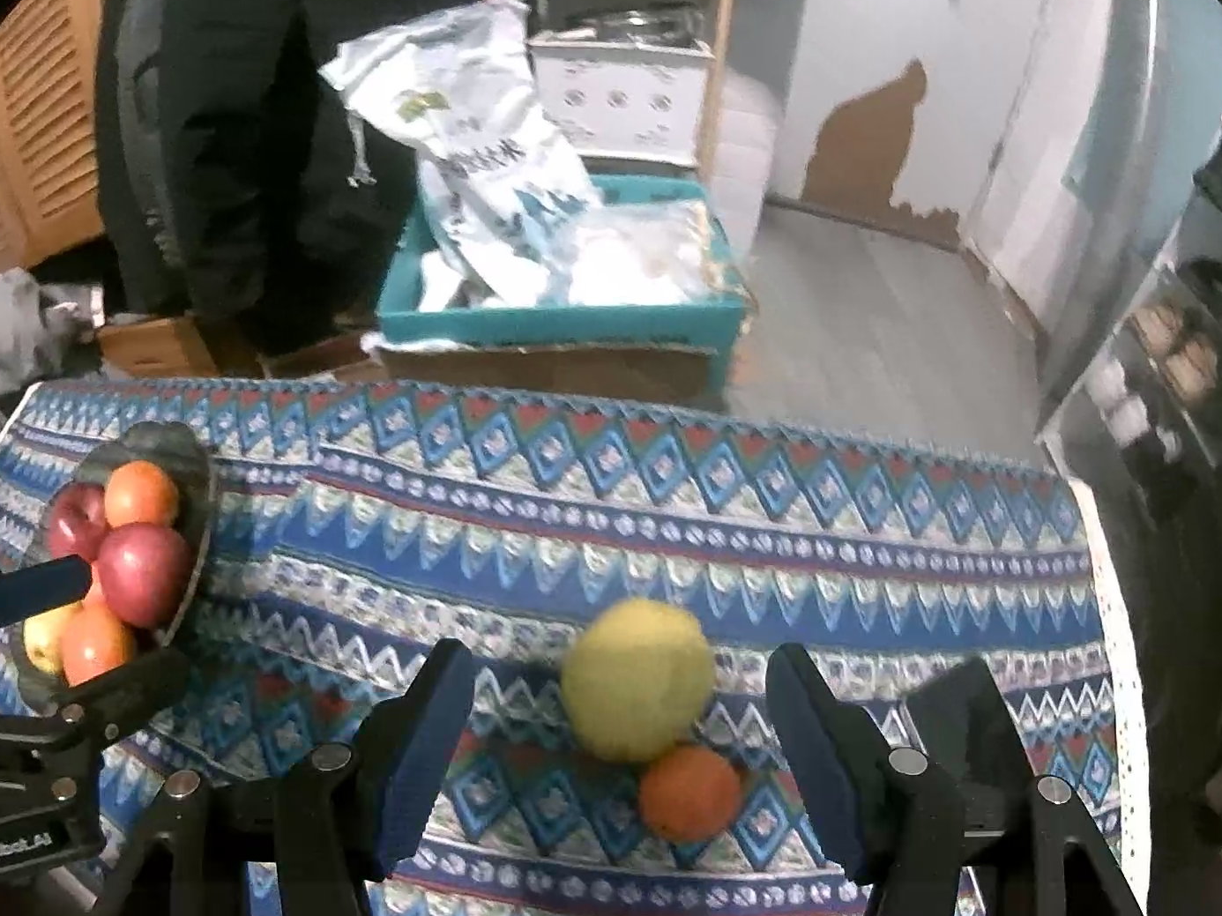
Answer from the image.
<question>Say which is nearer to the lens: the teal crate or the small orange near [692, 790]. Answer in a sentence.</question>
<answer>The teal crate and the small orange near [692, 790] differ in depth, and the closer of them is the small orange.</answer>
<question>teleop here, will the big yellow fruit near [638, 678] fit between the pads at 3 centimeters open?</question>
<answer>no</answer>
